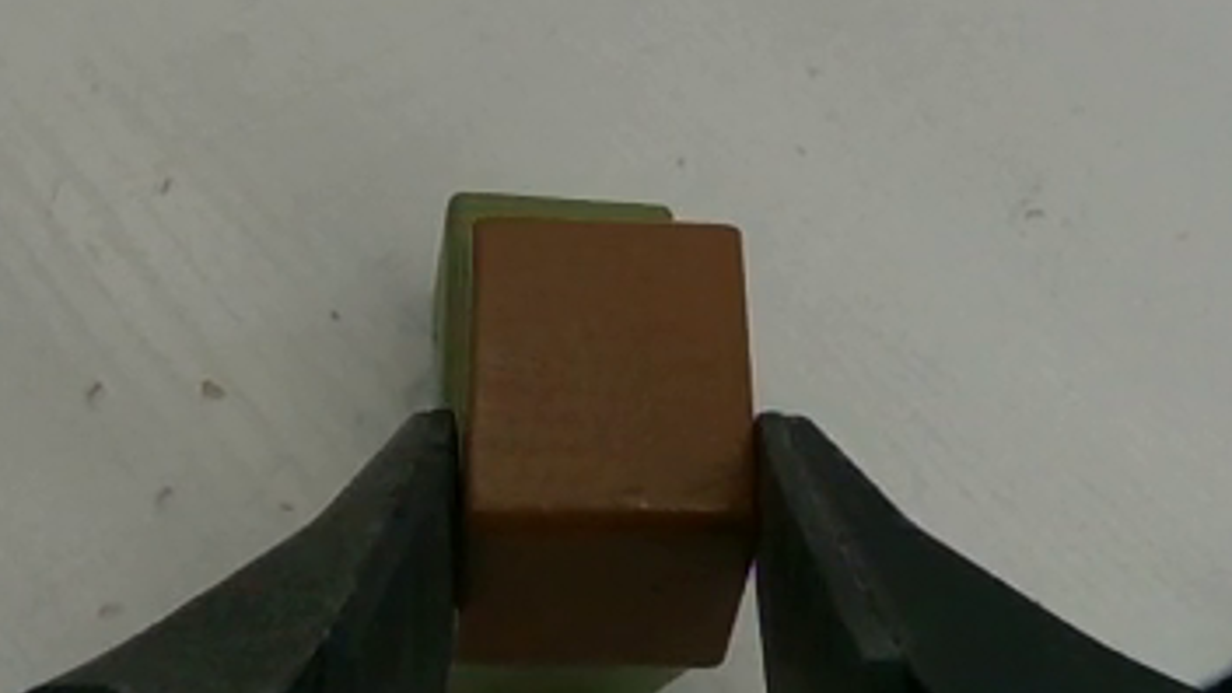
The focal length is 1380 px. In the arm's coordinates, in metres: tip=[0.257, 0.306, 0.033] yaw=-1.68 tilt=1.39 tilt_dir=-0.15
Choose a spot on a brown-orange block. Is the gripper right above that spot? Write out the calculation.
Brown-orange block: pixel (610, 386)
Where the gripper would land: (613, 418)
Gap right in the picture ≈ -0.002 m
Gap up in the picture ≈ 0.000 m
Picture right, in the arm's axes = (cos(yaw), sin(yaw)) = (cos(-1.68), sin(-1.68)) = (-0.109, -0.994)
Picture up, in the arm's axes = (-sin(yaw), cos(yaw)) = (0.994, -0.109)
Move = gap right × picture right + gap up × picture up = -0.002 × (-0.109, -0.994) + 0.000 × (0.994, -0.109) = (0.000, 0.002) m
New position = tip + move = (0.257, 0.306) + (0.000, 0.002) = (0.257, 0.308) m
Length of the move = √(0.000² + 0.002²) = 0.002 m
Lined up (within 0.02 m)? 0.002 < 0.02, so yes
